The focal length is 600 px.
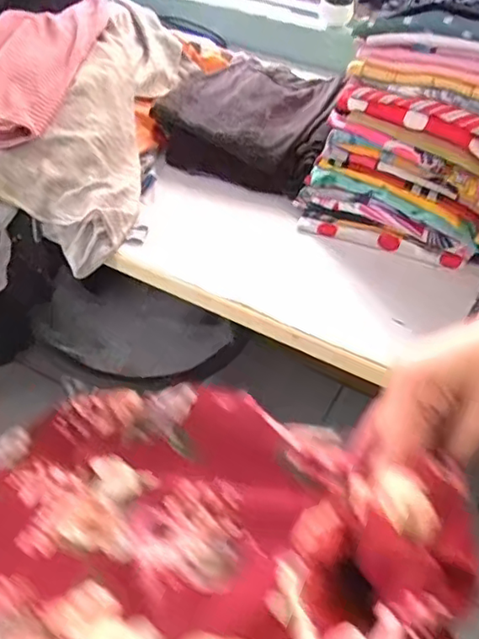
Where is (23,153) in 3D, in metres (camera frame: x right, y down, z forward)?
(-0.215, -0.165, 0.582)

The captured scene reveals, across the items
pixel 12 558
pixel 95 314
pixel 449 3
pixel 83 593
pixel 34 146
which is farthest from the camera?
pixel 95 314

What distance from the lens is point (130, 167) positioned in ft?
2.121

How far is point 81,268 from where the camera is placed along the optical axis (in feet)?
1.867

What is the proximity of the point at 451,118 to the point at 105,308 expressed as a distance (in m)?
0.727

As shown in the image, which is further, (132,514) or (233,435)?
(233,435)

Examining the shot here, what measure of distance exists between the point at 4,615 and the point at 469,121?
52.0cm

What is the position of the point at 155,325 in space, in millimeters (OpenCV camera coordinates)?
(-156, 10, 1106)

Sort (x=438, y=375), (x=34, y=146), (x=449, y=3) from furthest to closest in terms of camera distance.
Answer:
(x=34, y=146)
(x=449, y=3)
(x=438, y=375)

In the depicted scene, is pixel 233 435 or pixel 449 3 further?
pixel 449 3

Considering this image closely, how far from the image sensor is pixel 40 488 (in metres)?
0.466

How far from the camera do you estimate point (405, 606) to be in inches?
8.87

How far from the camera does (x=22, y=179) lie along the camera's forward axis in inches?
22.85

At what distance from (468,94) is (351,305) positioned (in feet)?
0.685

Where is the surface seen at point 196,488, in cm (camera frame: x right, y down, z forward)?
(-3.0, 11.9, 42.7)

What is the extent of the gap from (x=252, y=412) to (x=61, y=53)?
48.5 cm

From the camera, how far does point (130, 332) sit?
111.2 centimetres

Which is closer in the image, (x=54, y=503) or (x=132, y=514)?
(x=132, y=514)

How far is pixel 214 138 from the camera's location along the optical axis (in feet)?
2.198

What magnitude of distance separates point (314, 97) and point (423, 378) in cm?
55.2

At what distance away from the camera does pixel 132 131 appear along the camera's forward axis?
676 mm

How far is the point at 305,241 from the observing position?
0.622m

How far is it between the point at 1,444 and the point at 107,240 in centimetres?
20.9
